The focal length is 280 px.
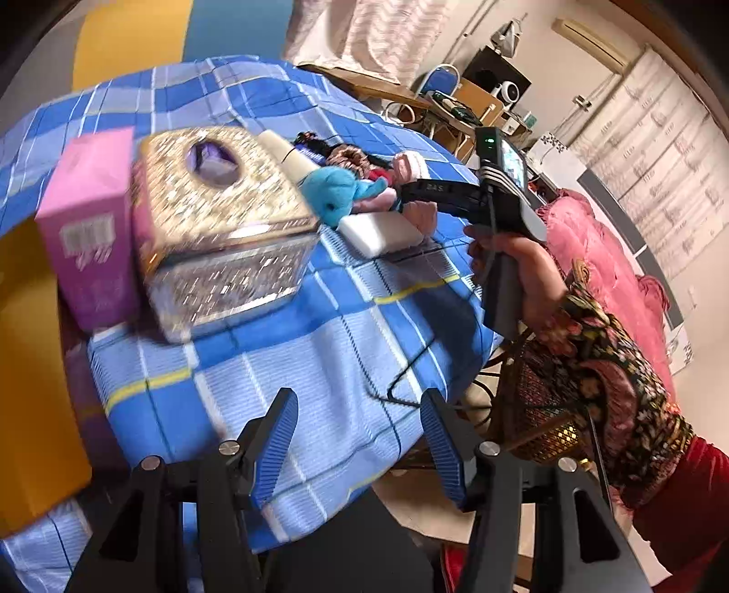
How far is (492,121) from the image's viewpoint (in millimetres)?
1586

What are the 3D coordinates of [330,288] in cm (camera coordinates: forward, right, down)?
(28.0, -2.8, -3.0)

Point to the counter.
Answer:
[346, 319]

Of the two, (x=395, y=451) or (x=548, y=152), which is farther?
(x=548, y=152)

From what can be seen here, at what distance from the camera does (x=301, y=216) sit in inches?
7.53

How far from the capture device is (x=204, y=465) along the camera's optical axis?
66 mm

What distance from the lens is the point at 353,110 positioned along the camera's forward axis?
588 millimetres

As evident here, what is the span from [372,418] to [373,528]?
0.386 ft

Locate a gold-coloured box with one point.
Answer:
[32, 388]

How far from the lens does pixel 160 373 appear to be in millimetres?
174

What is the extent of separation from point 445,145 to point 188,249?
2259 millimetres

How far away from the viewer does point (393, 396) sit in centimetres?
25.4

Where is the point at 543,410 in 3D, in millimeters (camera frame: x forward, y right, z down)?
(407, 335, 166)

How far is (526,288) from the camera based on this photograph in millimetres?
255

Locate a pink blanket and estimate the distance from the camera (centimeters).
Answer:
(592,247), 100.5 centimeters

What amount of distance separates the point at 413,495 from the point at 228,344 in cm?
71.9

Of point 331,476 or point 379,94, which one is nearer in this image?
point 331,476

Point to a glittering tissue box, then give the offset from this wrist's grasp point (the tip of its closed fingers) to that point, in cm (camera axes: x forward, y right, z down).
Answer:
(219, 219), offset (1.8, -8.4, -9.5)

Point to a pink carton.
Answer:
[91, 228]

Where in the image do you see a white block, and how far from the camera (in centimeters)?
(383, 233), 32.8 centimeters

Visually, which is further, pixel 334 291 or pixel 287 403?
pixel 334 291

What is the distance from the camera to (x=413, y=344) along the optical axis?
0.960 ft

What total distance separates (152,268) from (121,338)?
109 millimetres
